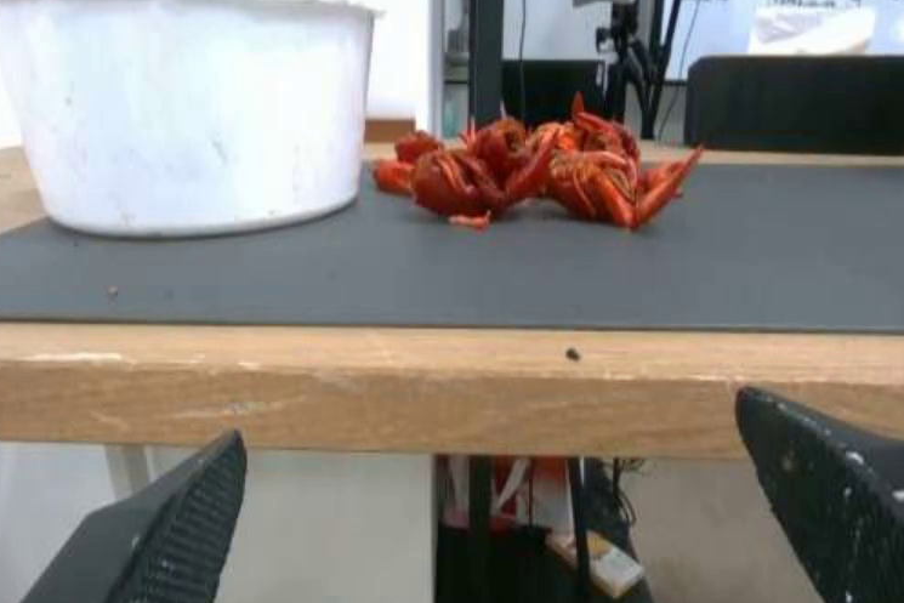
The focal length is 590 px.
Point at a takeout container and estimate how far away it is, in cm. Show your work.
Position in the image: (185, 107)
Endpoints: (13, 104), (364, 104)
Apparent size = 364 - 13 = 351 px
Actual size ≈ 17.7 cm
Distance = focal length · actual size / apparent size = 590 · 17.7 / 351 = 29.8 cm
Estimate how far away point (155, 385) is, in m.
0.180
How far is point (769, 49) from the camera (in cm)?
66.6
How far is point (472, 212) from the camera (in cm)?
32.7
